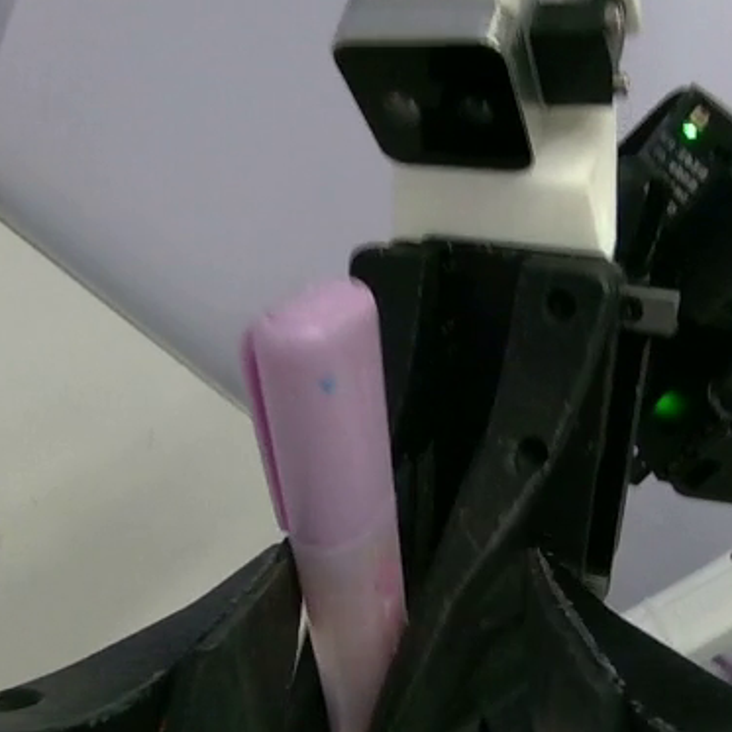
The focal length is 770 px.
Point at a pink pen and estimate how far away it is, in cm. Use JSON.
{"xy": [313, 352], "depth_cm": 10.9}
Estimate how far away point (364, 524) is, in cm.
13.0
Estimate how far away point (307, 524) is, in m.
0.13
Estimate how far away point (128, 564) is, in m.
0.58
